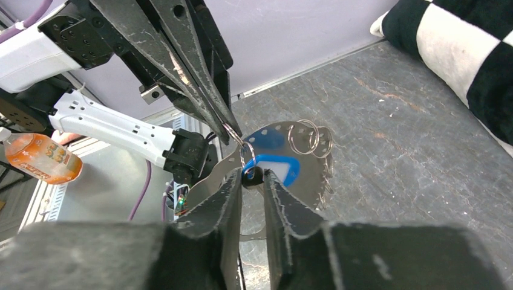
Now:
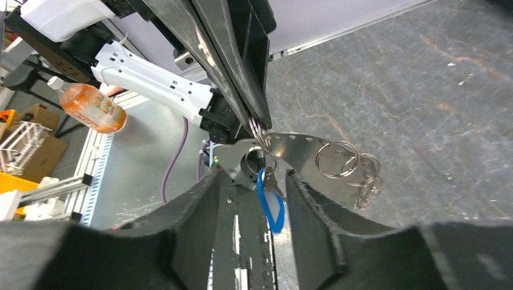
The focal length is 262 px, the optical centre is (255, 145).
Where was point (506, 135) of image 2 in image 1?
[430, 156]
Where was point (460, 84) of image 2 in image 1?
[390, 116]
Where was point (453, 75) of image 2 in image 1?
[384, 109]
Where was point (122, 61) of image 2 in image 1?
[82, 109]
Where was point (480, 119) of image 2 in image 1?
[409, 144]
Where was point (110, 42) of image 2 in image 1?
[70, 91]
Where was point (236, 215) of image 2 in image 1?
hidden
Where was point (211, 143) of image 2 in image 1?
[175, 184]
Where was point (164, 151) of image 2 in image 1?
[124, 197]
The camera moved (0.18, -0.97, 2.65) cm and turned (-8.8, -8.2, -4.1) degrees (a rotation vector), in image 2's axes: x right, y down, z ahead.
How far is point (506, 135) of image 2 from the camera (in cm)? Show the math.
Match in image 1: (430, 156)
Lens distortion: small
Without the rotation = (430, 156) rotated by (8.8, 8.2, 4.1) degrees = (491, 130)
Disparity in x = 491 - 506 = -15 px
Pixels from centre = 491 - 255 = 236 px
Depth = (focal length · move right - pixels from centre · move ahead) / disparity = (262 · 0.18 - 236 · 2.65) / (-15) = (47.16 - 625.4) / (-15) = -578.24 / (-15) = 38.5 cm
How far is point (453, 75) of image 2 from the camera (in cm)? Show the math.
Match in image 1: (384, 109)
Lens distortion: small
Without the rotation = (384, 109) rotated by (8.8, 8.2, 4.1) degrees = (444, 74)
Disparity in x = 444 - 453 = -9 px, too small to triangulate
Estimated depth ≈ 47.0 cm
